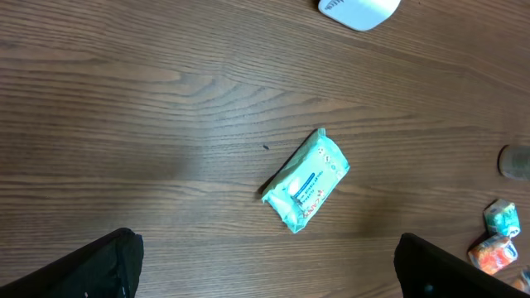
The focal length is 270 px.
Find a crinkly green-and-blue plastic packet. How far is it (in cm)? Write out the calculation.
Pixel: (304, 182)
Endpoints: (279, 214), (335, 144)
Size in the image = √((335 − 279)² + (214 − 144)²) = 90 px
Actual size ≈ 12.1 cm
Distance = focal length × actual size ÷ size in the image = 270 × 12.1 ÷ 90 = 36.3 cm
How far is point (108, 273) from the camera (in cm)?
8.0
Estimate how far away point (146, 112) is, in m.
0.29
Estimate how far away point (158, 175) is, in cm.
30.1
